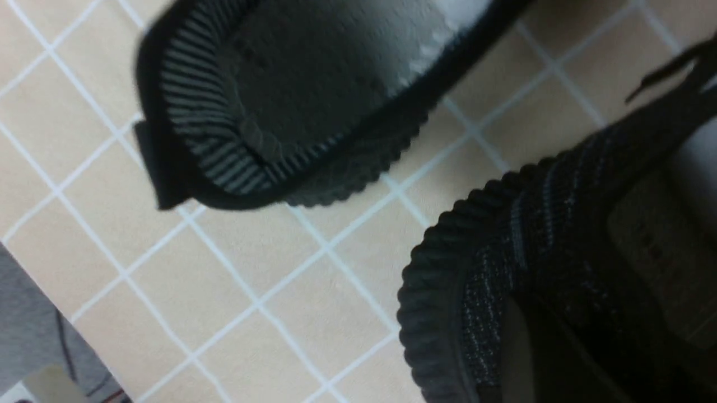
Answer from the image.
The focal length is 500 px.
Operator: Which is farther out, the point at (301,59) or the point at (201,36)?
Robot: The point at (301,59)
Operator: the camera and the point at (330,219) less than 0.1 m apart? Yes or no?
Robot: No
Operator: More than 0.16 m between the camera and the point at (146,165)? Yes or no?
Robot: No
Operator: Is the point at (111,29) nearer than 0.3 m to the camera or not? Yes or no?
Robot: Yes
